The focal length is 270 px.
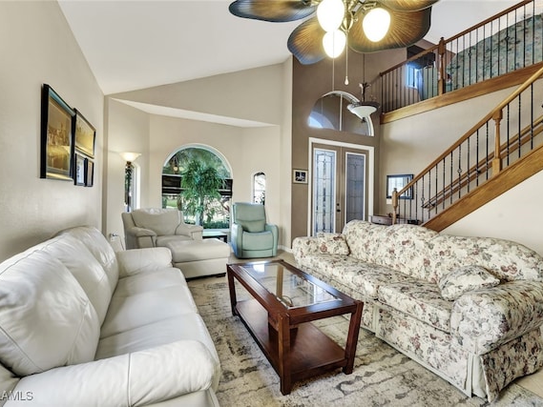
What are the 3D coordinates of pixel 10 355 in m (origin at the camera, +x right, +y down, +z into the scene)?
(-0.79, 0.46, 0.81)

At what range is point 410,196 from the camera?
17.6 feet

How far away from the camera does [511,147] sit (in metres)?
3.88

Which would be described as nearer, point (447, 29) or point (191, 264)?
point (191, 264)

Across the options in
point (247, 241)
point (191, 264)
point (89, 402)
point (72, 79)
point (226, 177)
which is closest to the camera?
point (89, 402)

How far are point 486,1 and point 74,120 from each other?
23.5ft

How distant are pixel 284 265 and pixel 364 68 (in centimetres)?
547

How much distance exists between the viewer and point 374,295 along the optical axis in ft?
6.81

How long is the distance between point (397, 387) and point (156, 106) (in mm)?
4880

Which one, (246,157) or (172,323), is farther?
(246,157)

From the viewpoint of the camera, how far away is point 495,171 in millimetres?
2894

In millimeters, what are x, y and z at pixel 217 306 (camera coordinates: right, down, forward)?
(-547, 1040, 2672)

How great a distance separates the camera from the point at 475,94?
442cm

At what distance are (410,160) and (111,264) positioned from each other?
18.5ft

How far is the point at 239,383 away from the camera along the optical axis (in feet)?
5.27

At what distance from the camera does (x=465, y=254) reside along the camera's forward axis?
6.76 feet

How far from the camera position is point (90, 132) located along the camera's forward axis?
3.18 meters

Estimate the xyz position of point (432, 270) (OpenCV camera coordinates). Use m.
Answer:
(1.34, 0.56, 2.21)

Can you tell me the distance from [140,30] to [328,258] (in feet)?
10.1

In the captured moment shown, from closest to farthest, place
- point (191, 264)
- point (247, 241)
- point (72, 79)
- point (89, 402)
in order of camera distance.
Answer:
point (89, 402) → point (72, 79) → point (191, 264) → point (247, 241)

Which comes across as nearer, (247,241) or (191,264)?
(191,264)

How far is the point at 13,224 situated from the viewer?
148 centimetres

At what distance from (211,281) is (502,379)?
9.32 ft
